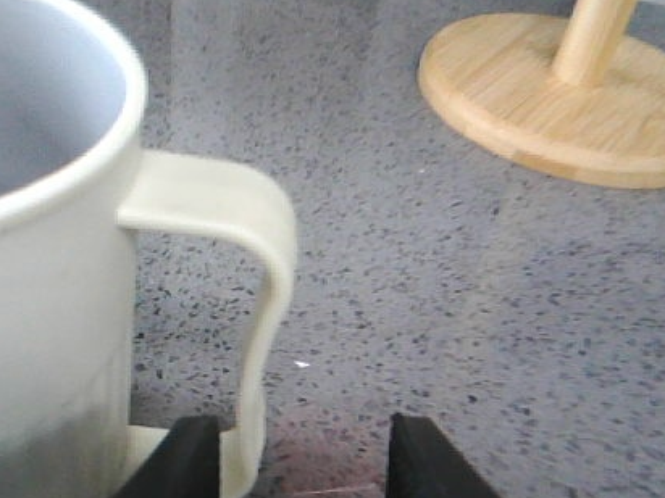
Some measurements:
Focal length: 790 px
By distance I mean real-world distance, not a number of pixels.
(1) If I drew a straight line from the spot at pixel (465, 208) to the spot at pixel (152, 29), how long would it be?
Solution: Just about 16.7 centimeters.
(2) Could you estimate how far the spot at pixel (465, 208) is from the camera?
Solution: It's about 27.6 centimeters away.
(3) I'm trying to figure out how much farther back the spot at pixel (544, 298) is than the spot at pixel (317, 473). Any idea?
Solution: Looks like 6.1 centimeters.
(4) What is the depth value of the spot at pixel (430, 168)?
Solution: Approximately 29.3 centimeters.
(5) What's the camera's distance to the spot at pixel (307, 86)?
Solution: I'd estimate 32.9 centimeters.
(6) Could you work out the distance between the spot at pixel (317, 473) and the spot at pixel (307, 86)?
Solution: It's about 19.0 centimeters.
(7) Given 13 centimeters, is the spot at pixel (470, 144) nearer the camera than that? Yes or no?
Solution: no
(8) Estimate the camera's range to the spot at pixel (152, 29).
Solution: Its depth is about 35.0 centimeters.
